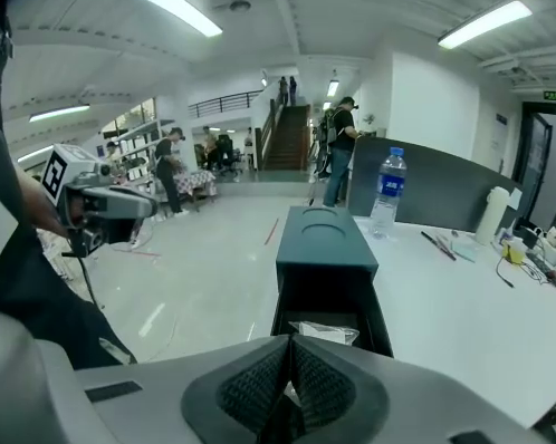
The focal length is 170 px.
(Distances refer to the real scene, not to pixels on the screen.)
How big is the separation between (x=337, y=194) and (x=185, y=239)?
2.295m

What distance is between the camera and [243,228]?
2142mm

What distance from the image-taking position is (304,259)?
0.229m

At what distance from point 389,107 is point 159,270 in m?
3.162

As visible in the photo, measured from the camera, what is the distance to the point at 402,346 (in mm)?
155

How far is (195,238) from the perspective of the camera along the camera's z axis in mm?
1925

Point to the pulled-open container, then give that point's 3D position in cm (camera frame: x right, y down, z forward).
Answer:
(325, 245), at (7.6, 3.7, 25.9)

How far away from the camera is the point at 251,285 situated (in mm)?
1268

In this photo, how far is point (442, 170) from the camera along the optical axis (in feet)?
1.206

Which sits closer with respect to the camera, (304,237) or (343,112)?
(304,237)

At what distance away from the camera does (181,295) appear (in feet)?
3.776

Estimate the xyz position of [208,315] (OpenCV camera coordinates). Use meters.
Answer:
(-0.489, 0.614, 0.996)

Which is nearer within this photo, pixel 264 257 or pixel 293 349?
pixel 293 349

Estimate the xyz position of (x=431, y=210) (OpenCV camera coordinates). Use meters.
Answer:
(0.492, -0.058, 0.426)

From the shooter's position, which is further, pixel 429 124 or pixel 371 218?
pixel 429 124

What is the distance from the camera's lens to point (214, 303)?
1089mm

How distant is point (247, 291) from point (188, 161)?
3143 millimetres

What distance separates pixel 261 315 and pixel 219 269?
1339mm
